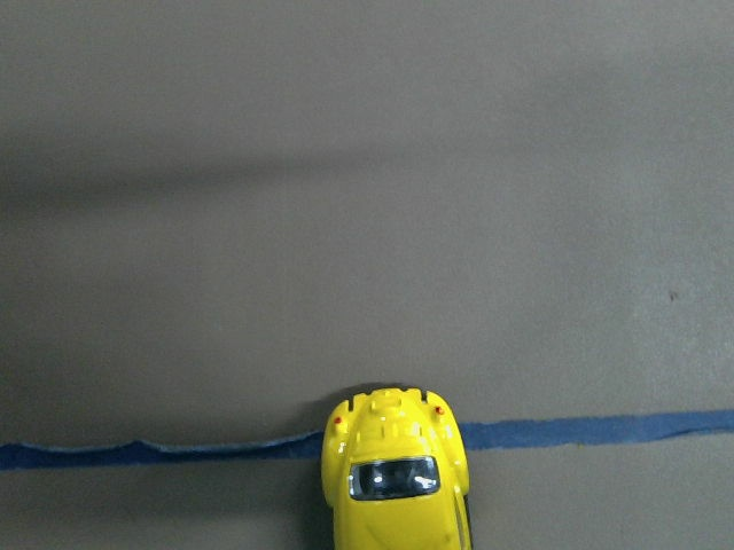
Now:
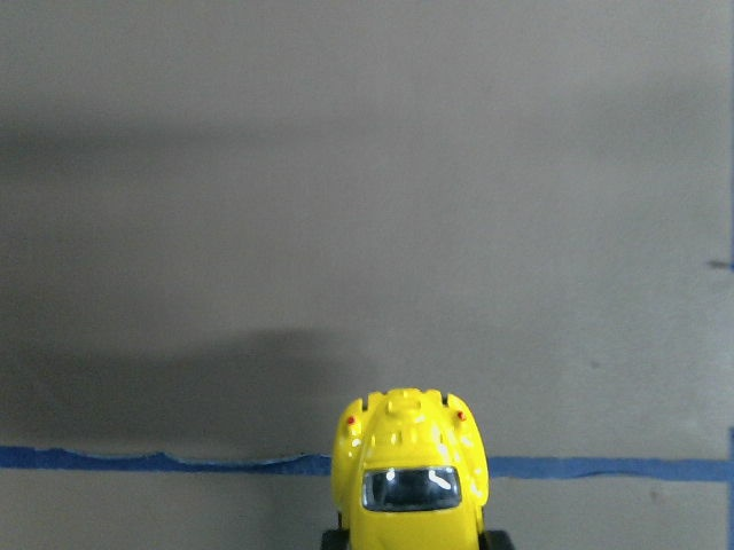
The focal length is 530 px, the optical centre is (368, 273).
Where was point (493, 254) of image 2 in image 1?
[536, 165]
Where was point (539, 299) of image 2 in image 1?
[598, 217]
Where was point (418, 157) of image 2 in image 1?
[432, 49]
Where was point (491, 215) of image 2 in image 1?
[530, 116]
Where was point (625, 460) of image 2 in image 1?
[721, 412]
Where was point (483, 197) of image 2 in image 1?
[518, 93]
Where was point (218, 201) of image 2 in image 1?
[187, 124]
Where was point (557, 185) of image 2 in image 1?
[612, 70]
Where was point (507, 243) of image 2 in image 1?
[552, 149]
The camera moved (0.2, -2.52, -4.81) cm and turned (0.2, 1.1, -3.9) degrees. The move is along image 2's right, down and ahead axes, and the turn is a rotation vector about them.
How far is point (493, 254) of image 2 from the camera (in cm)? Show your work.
In image 1: (536, 165)
Lens distortion: small
With the camera's turn undone = (536, 165) rotated by (-0.2, -1.1, 3.9) degrees = (532, 179)
Disparity in y = 179 − 254 = -75 px
Pixels from centre = 179 − 273 = -94 px
Depth = (focal length × move down − pixels from centre × move ahead) / disparity = (530 × (-2.52) − (-94) × (-4.81)) / (-75) = (-1335.6 − 452.14) / (-75) = -1787.74 / (-75) = 23.8 cm
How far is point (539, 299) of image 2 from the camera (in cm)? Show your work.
In image 1: (598, 217)
Lens distortion: small
With the camera's turn undone = (598, 217) rotated by (-0.2, -1.1, 3.9) degrees = (589, 235)
Disparity in y = 235 − 299 = -64 px
Pixels from centre = 235 − 273 = -38 px
Depth = (focal length × move down − pixels from centre × move ahead) / disparity = (530 × (-2.52) − (-38) × (-4.81)) / (-64) = (-1335.6 − 182.78) / (-64) = -1518.38 / (-64) = 23.7 cm
